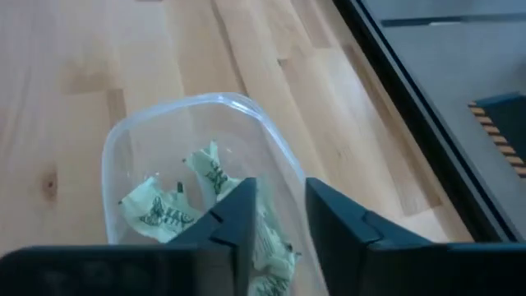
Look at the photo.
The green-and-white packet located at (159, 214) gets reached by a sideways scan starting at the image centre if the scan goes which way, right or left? left
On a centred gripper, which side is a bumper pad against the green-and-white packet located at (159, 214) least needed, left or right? right
